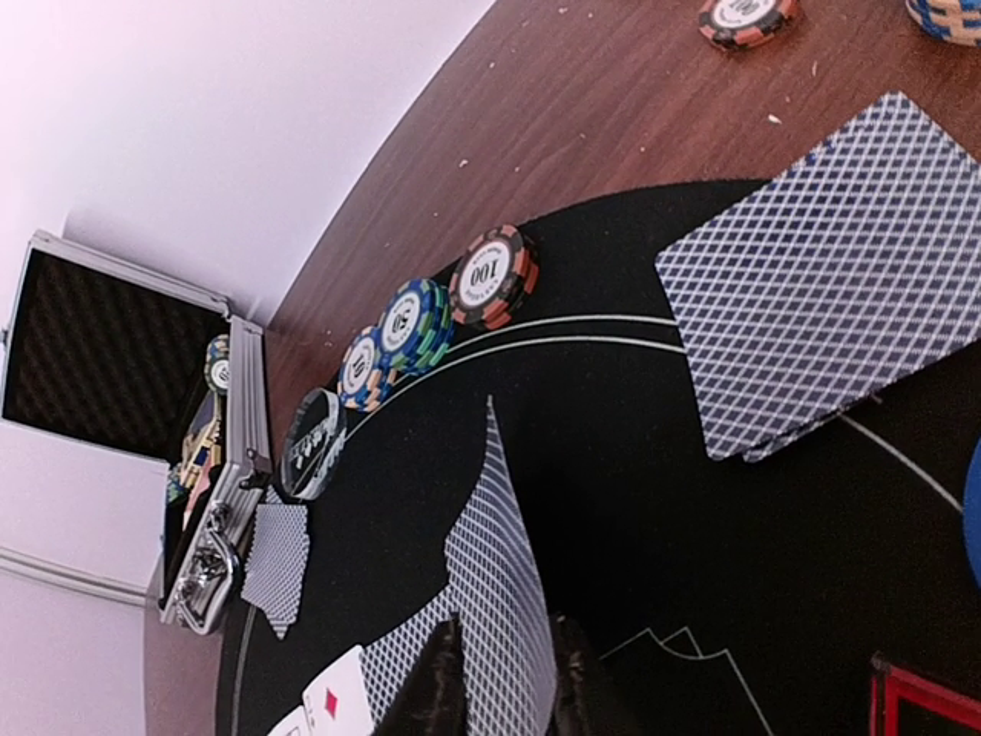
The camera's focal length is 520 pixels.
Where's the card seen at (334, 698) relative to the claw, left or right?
Left.
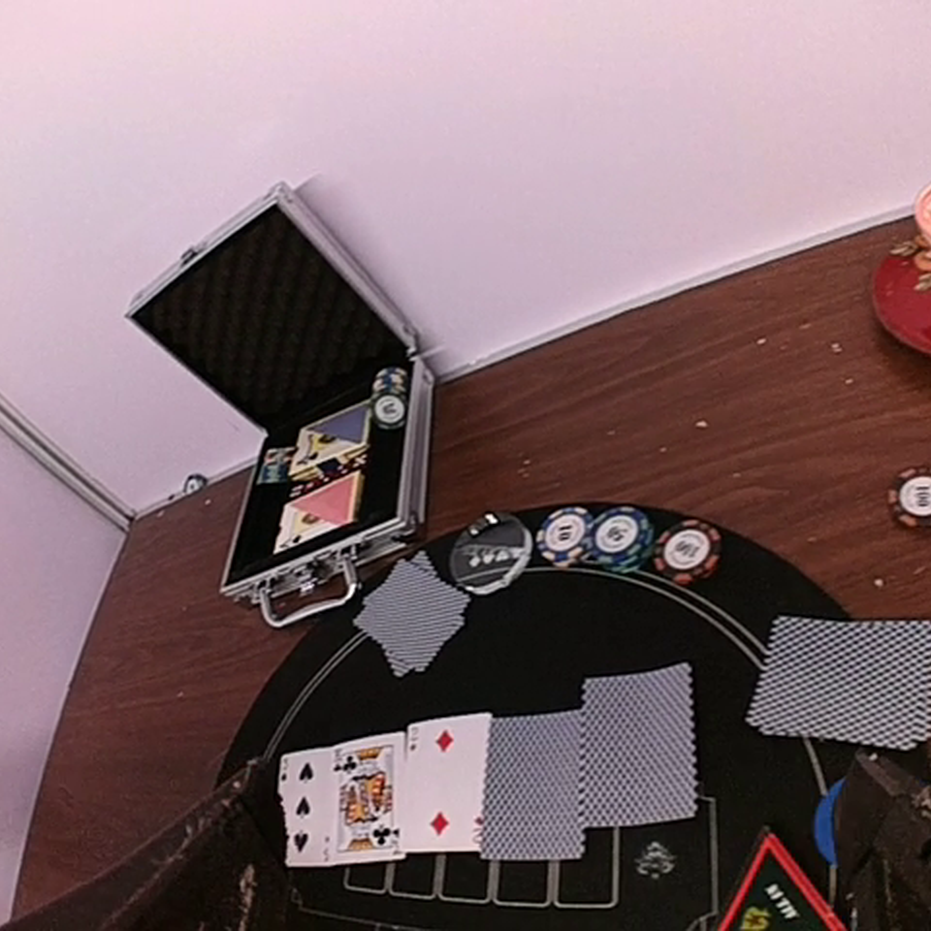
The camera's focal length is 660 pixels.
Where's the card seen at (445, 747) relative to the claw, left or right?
Left.
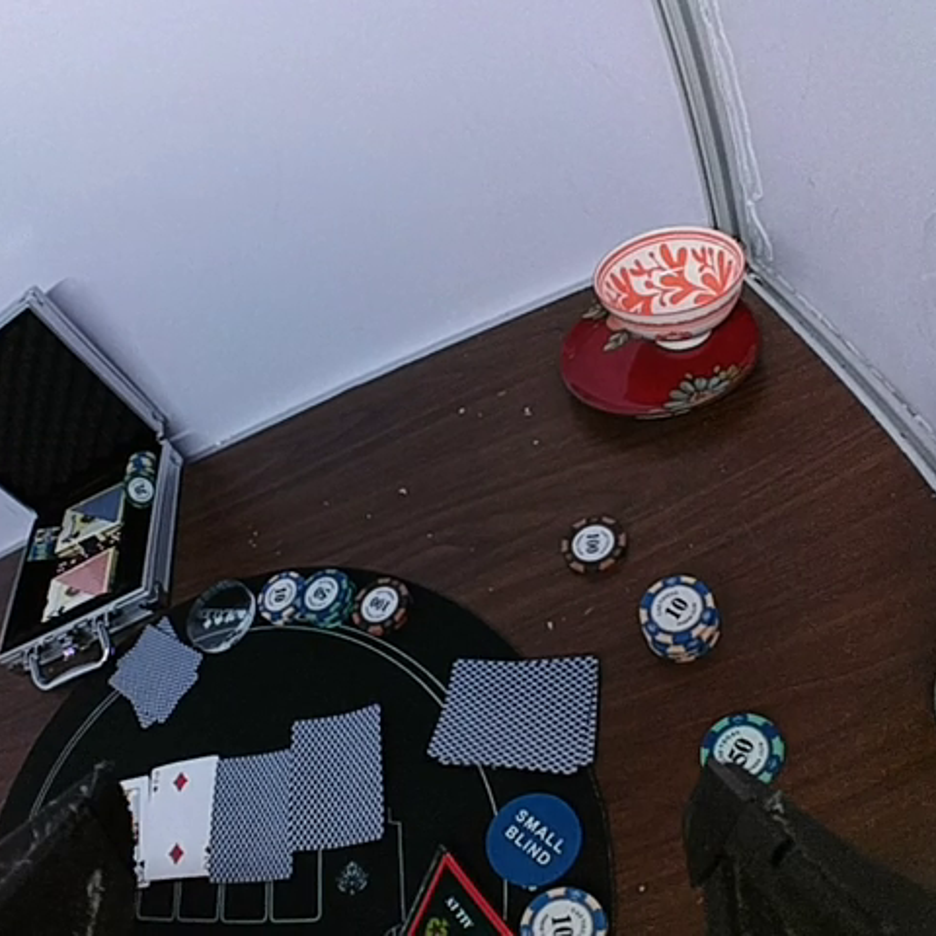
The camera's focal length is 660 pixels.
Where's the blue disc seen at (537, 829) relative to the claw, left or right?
Right.
